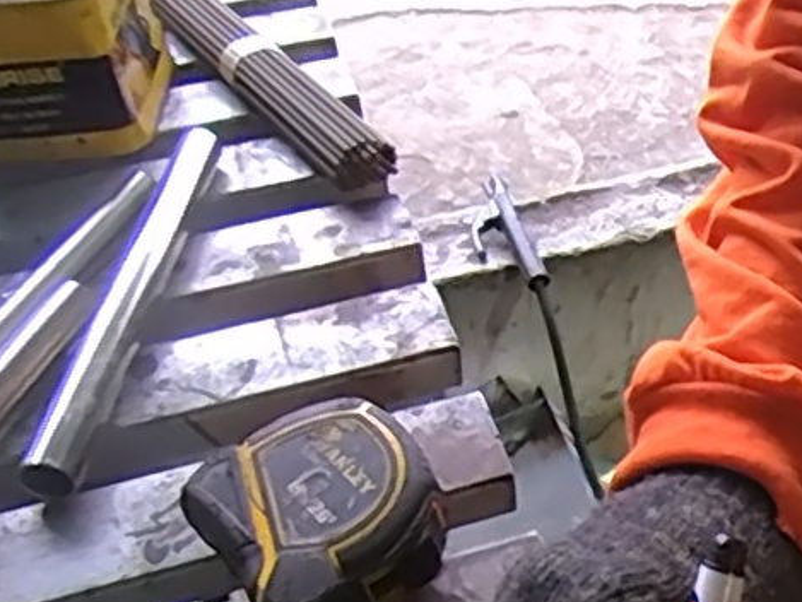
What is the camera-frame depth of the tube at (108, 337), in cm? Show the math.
Edges: (207, 130), (40, 495)
Real size across the line of sight ≈ 18.3 cm
Size in the image = √((207 − 40)² + (495 − 130)²) = 401 px
Focal length ≈ 1000 px
Distance from the camera = focal length × real size / size in the image = 1000 × 18.3 / 401 = 45.6 cm
